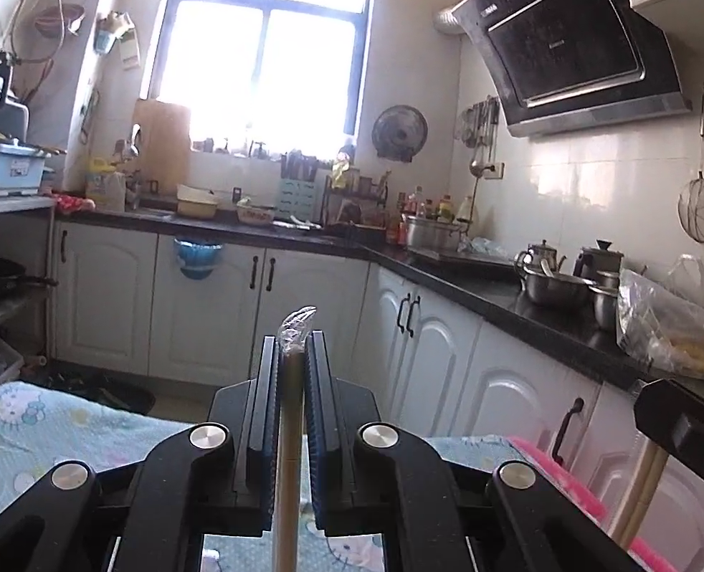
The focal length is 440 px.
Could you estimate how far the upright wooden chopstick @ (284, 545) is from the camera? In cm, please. 10.1 cm
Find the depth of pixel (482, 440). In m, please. 0.652 m
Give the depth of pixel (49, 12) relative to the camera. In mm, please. 1284 mm
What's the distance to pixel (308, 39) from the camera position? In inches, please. 84.1 in
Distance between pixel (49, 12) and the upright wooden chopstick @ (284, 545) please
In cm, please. 211.3 cm
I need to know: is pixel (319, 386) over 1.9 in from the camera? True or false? true
